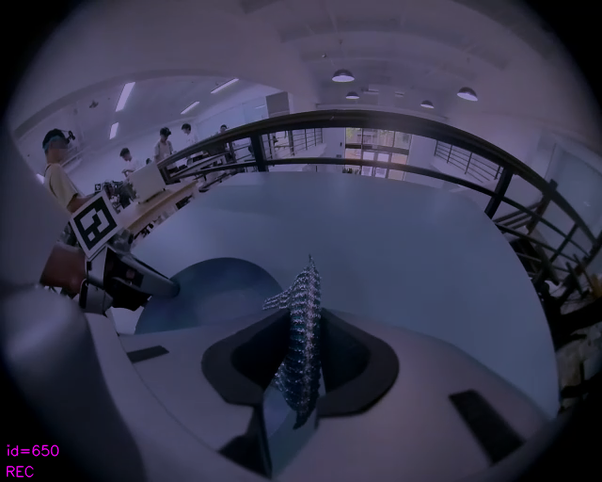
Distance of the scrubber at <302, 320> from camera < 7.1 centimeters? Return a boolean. False
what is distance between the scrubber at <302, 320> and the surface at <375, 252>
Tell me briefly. Around 20.1 centimeters.
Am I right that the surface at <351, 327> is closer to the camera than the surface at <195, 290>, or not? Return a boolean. True
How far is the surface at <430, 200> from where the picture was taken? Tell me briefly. Estimated at 36.8 centimeters.
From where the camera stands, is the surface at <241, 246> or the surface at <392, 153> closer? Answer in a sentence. The surface at <241, 246> is closest.
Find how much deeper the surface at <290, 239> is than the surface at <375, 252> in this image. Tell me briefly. by 4.7 centimeters
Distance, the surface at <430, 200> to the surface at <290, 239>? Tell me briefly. ~47.1 centimeters
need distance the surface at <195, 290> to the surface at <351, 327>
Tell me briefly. Approximately 24.5 centimeters.
